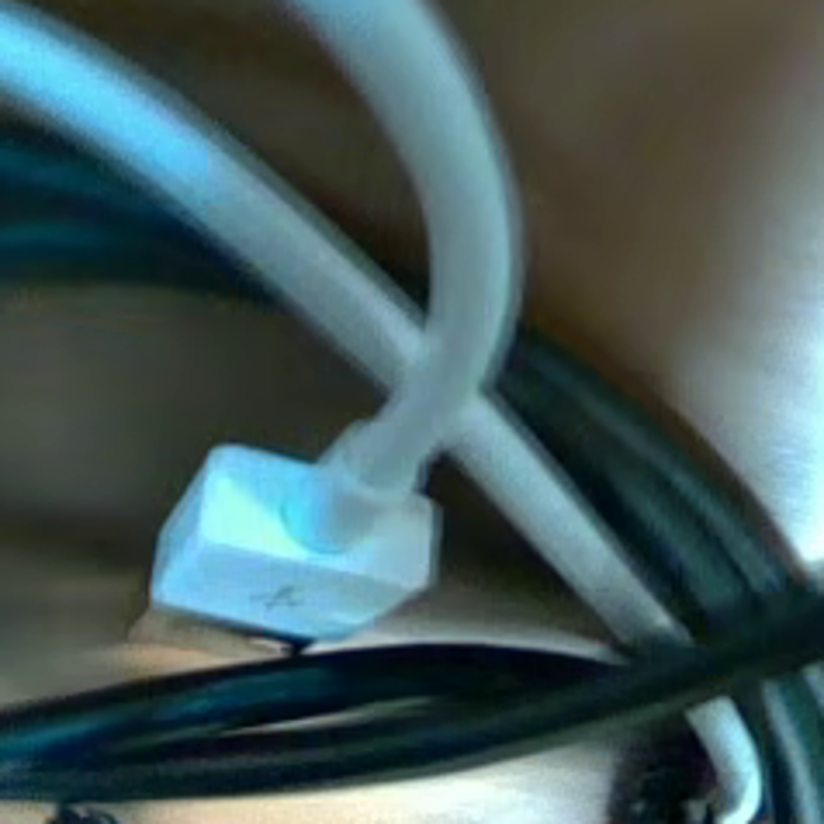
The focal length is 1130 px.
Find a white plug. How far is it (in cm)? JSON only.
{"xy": [240, 576], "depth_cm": 7.7}
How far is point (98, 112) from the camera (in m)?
0.06
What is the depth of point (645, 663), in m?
0.08
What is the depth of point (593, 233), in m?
0.07
